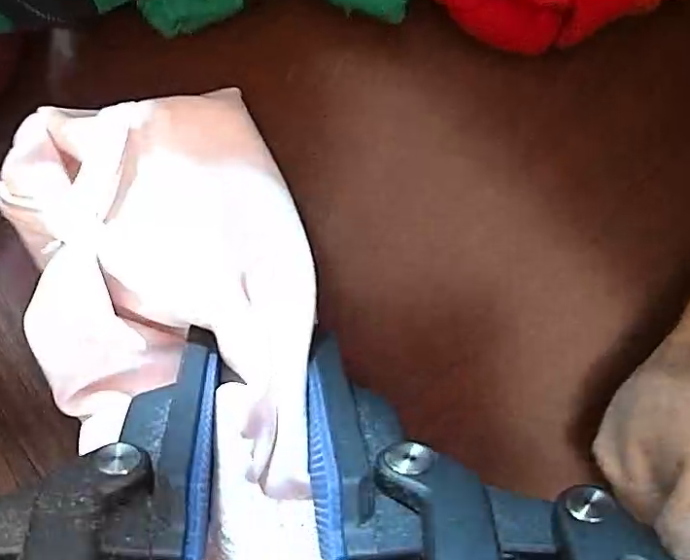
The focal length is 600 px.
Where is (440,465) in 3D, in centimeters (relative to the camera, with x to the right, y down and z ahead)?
(1.4, 2.6, 8.2)

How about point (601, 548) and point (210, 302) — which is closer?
point (601, 548)

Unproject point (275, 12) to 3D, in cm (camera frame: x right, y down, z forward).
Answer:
(-1.7, -7.0, 14.5)

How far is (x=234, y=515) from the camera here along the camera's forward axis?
9.3 centimetres

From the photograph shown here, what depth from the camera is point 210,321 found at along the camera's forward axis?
0.334 feet

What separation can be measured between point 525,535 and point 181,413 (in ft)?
0.177

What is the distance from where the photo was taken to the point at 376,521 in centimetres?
7.5

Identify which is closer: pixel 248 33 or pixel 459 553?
pixel 459 553

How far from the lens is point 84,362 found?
0.103 metres

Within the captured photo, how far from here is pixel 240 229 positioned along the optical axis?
0.358 ft

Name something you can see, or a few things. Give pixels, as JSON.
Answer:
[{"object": "pale pink underwear", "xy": [170, 229]}]

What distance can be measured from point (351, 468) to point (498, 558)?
0.084 ft

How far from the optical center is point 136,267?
10.3 cm

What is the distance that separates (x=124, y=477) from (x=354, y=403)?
0.127 feet

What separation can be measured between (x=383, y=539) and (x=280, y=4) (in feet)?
0.427

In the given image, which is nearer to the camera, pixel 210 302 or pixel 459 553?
pixel 459 553

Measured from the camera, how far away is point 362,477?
81 millimetres

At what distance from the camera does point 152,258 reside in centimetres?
10.4
